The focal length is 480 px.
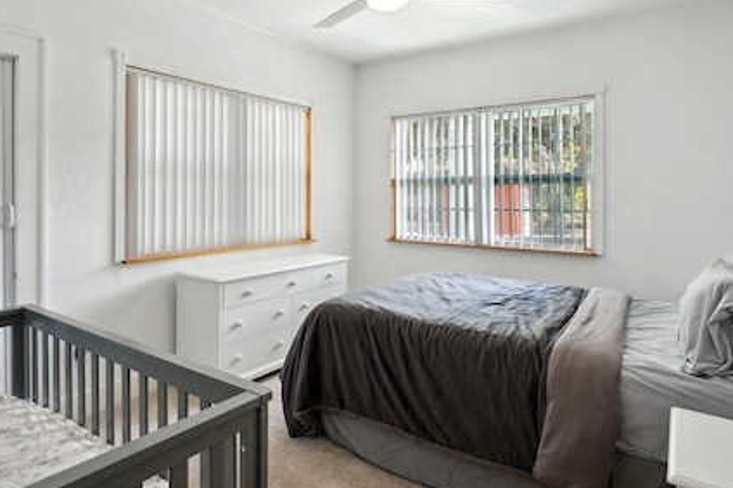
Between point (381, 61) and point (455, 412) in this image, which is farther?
point (381, 61)

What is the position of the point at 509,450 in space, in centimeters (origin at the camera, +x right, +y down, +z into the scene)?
(56, 81, 205)

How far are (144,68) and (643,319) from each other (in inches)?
126

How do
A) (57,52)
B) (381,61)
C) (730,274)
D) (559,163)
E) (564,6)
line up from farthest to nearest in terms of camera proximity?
1. (381,61)
2. (559,163)
3. (564,6)
4. (57,52)
5. (730,274)

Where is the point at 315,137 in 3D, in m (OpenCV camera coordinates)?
(-0.48, -1.00, 4.36)

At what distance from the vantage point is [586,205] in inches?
148

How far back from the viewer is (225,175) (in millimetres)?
3595

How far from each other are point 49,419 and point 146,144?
6.25 feet

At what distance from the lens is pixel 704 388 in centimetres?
176

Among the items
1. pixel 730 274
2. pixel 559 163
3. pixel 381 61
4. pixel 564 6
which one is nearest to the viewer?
pixel 730 274

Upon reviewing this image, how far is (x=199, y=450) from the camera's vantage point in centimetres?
104

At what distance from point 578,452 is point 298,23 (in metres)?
3.23

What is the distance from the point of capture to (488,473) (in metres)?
2.18

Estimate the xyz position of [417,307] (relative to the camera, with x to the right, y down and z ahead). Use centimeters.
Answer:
(26, 32, 257)

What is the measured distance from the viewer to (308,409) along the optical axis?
260 cm

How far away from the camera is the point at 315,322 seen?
8.46ft

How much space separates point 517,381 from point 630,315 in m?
0.92

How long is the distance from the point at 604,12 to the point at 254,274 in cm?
308

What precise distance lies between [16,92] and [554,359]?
9.49 ft

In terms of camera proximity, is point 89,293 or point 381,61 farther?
point 381,61

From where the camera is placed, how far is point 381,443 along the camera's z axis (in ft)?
8.04

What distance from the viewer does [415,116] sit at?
4.49 metres

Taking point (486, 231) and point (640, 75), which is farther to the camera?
point (486, 231)
